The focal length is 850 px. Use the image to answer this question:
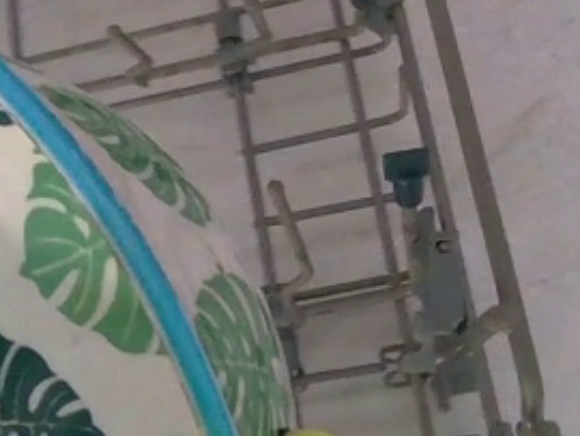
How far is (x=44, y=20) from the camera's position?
1.231 feet

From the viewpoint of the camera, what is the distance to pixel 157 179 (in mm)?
89

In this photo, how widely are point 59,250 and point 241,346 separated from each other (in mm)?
61

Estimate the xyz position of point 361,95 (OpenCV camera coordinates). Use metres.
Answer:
(0.030, -0.051, 0.353)

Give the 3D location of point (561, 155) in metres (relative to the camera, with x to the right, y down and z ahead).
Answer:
(0.107, -0.025, 0.341)

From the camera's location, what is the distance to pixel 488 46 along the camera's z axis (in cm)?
35.4

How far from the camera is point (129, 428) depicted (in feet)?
0.456

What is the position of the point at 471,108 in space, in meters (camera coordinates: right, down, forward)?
(0.074, -0.045, 0.349)

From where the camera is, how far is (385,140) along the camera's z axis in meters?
0.348

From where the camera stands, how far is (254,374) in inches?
3.41

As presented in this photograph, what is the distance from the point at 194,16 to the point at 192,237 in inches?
11.65

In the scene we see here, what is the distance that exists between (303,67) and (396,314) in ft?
0.354

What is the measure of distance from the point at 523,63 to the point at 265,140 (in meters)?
0.111

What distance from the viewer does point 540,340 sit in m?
0.326

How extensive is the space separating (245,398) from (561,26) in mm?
311

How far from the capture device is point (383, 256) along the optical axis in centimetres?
33.6

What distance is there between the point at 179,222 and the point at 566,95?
0.957 feet

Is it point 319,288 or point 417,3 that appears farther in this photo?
point 417,3

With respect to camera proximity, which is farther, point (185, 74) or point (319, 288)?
point (185, 74)

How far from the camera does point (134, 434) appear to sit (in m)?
0.139
